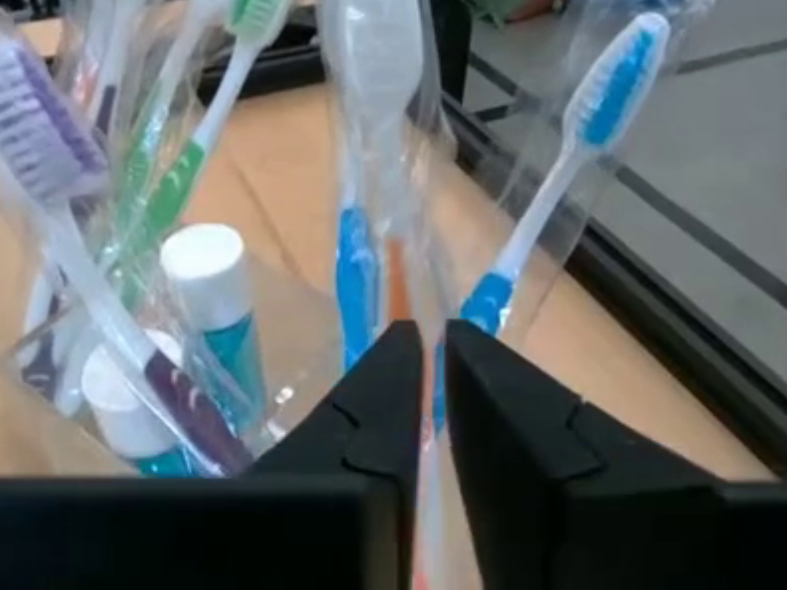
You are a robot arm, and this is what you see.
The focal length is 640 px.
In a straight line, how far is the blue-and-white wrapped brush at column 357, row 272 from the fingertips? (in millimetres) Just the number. 54
